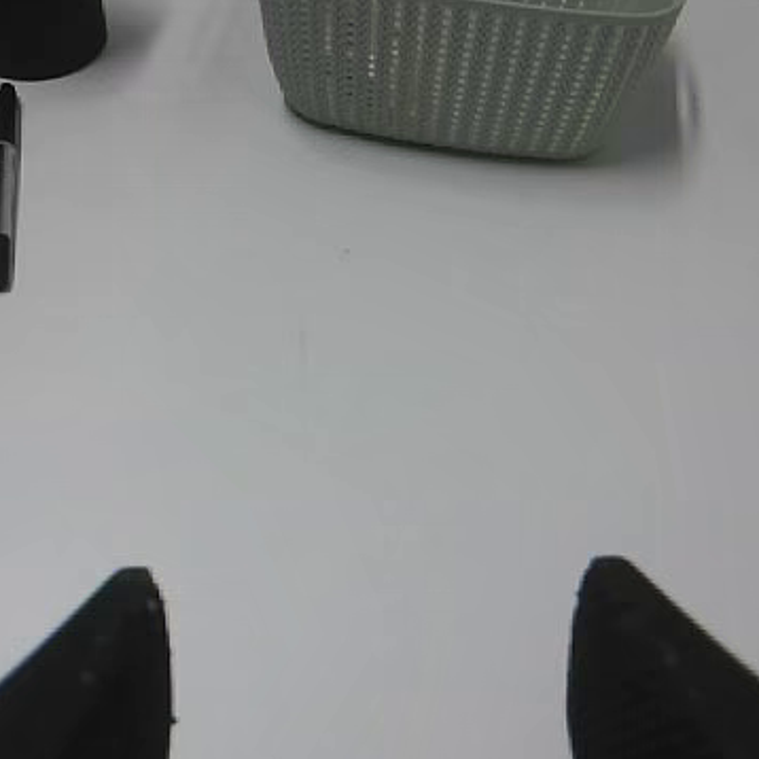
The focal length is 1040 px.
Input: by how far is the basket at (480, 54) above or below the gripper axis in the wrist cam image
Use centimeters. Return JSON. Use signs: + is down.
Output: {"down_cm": -3.2}
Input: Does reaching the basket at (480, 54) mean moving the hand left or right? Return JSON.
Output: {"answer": "right"}
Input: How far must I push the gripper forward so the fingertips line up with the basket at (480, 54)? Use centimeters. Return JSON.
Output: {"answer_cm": 39.2}
